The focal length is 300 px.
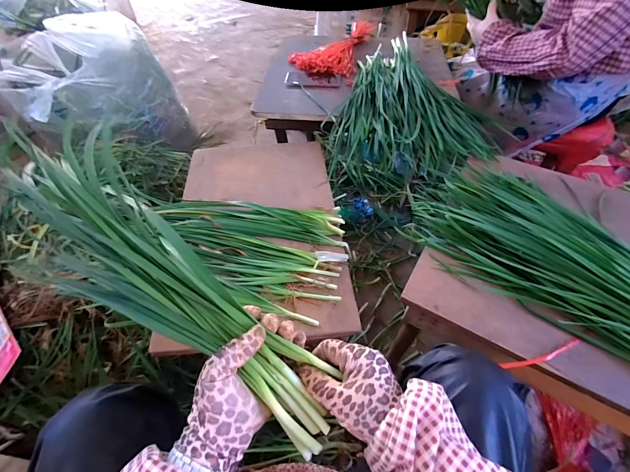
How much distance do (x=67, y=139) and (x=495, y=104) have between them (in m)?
1.377

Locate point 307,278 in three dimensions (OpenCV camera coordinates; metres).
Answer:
(-0.014, 0.079, 0.549)

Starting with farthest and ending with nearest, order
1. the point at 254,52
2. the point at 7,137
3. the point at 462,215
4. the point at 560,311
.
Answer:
the point at 254,52
the point at 7,137
the point at 462,215
the point at 560,311

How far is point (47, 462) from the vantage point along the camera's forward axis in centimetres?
32.1

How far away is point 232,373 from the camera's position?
0.277m

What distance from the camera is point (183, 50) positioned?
6.500 ft

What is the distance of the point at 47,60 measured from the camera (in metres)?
1.055

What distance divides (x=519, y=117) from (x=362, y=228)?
1.922 ft

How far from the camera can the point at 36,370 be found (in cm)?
63.4

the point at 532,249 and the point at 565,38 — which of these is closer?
the point at 532,249

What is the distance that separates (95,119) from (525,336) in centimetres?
132.8

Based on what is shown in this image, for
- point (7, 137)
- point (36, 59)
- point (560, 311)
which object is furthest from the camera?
point (7, 137)

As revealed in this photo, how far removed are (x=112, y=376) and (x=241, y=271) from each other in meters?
0.430

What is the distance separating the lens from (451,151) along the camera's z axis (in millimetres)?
705

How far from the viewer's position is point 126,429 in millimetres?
348

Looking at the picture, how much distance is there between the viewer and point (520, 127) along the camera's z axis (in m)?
0.935

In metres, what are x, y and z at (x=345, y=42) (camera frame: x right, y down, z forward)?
(0.102, -0.657, 1.018)

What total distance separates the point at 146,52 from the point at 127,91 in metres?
0.169

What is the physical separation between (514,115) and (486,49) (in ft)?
0.701

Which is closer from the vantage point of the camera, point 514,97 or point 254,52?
point 514,97

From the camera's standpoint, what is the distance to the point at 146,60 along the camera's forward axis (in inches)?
43.93

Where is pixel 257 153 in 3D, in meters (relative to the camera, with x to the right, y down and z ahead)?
(-0.150, -0.217, 0.788)

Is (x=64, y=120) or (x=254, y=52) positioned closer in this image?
(x=64, y=120)
